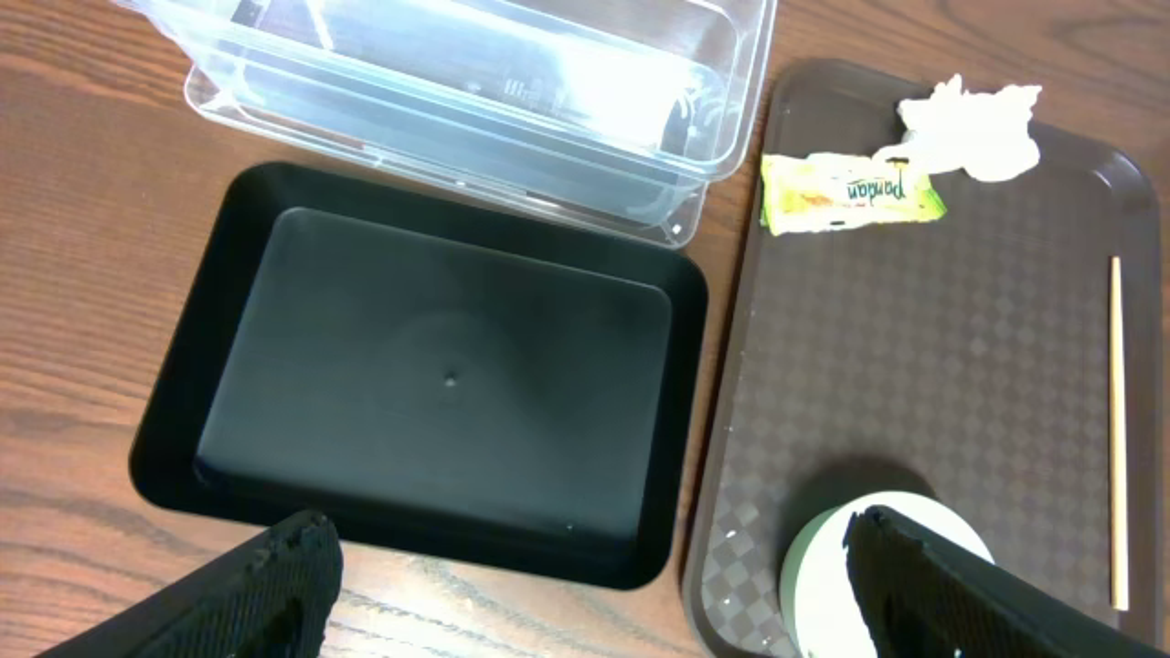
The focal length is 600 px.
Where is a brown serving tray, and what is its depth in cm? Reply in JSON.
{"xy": [916, 371], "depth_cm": 38.7}
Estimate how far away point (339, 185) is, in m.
0.342
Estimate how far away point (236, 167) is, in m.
0.358
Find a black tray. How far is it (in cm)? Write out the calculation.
Location: (432, 364)
Endpoints: (178, 327), (688, 418)
Size in the image = √((688 - 178)² + (418 - 327)²) = 518 px
True size ≈ 27.7 cm
Depth = focal length · true size / size in the image = 600 · 27.7 / 518 = 32.1 cm
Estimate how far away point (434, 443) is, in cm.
33.6
